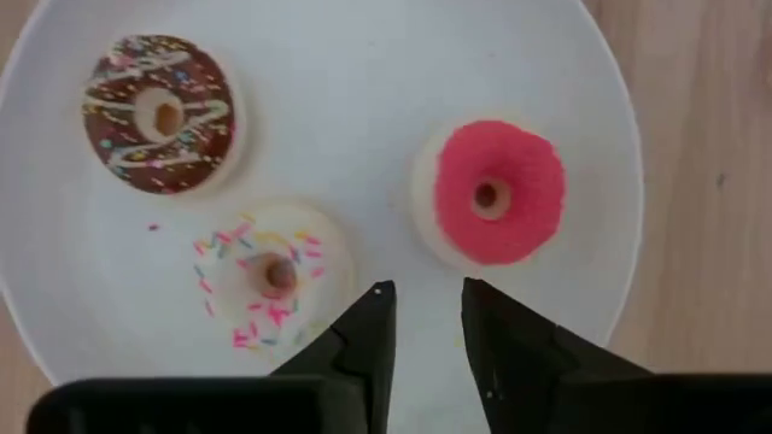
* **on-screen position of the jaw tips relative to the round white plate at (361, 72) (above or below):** Below
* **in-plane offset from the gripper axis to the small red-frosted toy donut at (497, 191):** Right by 2.3 centimetres, then up by 2.3 centimetres
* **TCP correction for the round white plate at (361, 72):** Left by 1.9 centimetres, then up by 5.7 centimetres
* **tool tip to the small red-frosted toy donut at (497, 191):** 3.8 centimetres
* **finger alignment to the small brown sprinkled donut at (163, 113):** Left by 7.7 centimetres, then up by 4.6 centimetres
